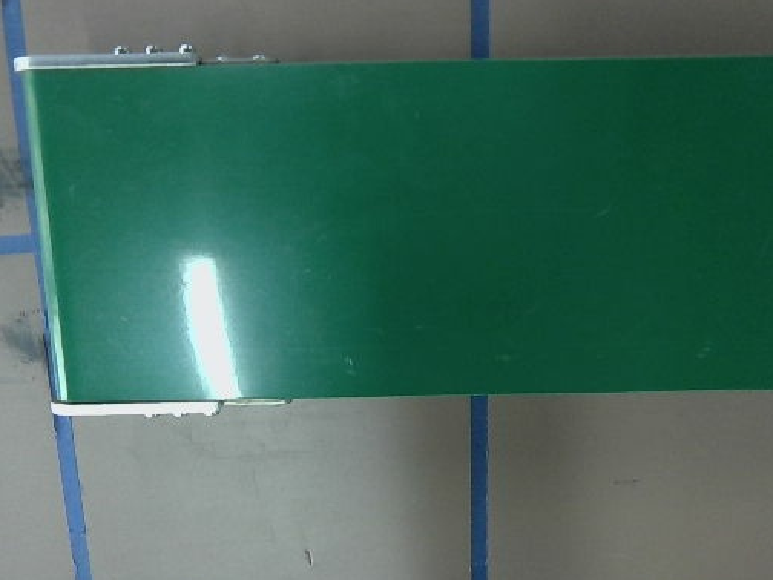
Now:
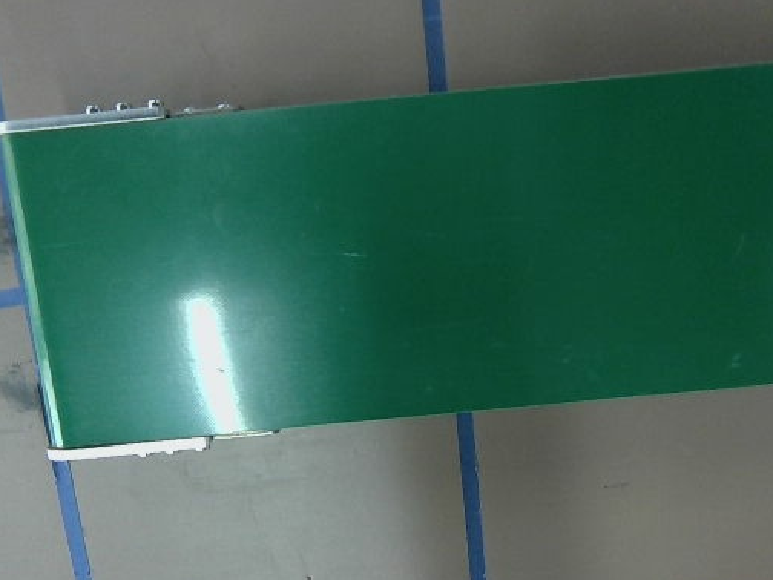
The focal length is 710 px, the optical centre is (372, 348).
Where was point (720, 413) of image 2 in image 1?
[739, 415]
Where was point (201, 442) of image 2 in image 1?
[211, 407]
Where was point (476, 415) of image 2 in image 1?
[490, 398]
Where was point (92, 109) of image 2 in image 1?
[121, 50]
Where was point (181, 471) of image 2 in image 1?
[185, 435]
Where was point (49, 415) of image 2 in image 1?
[55, 367]
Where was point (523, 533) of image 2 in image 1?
[529, 522]
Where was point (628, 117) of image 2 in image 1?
[679, 100]
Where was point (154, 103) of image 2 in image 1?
[185, 49]
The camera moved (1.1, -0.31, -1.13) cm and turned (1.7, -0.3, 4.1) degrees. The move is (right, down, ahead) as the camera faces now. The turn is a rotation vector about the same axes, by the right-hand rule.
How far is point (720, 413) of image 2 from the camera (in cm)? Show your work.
Same point in image 1: (739, 415)
Lens distortion: small
With the camera's turn undone = (739, 415) rotated by (-1.7, 0.3, -4.1) degrees = (749, 410)
Disparity in x = 749 − 720 = 29 px
Pixels from centre = 749 − 372 = 377 px
Depth = (focal length × move right − pixels from centre × move ahead) ÷ disparity = (710 × 1.1 − 377 × (-1.13)) ÷ 29 = (781 − (-426.01)) ÷ 29 = 1207.01 ÷ 29 = 41.6 cm
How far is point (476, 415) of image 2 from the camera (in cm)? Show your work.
Same point in image 1: (490, 398)
Lens distortion: small
With the camera's turn undone = (490, 398) rotated by (-1.7, 0.3, -4.1) degrees = (498, 411)
Disparity in x = 498 − 476 = 22 px
Pixels from centre = 498 − 372 = 126 px
Depth = (focal length × move right − pixels from centre × move ahead) ÷ disparity = (710 × 1.1 − 126 × (-1.13)) ÷ 22 = (781 − (-142.38)) ÷ 22 = 923.38 ÷ 22 = 42.0 cm
